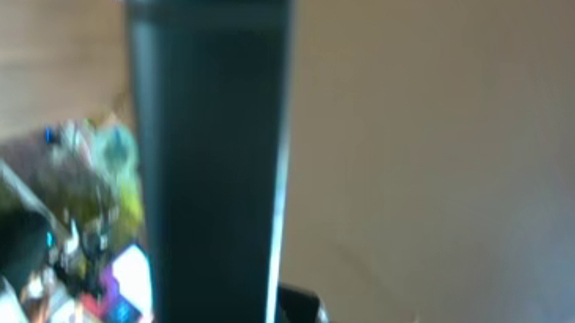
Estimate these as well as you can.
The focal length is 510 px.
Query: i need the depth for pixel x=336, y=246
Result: 930 millimeters
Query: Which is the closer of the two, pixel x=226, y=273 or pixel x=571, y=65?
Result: pixel x=226, y=273
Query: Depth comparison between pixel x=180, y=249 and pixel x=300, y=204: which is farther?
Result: pixel x=300, y=204
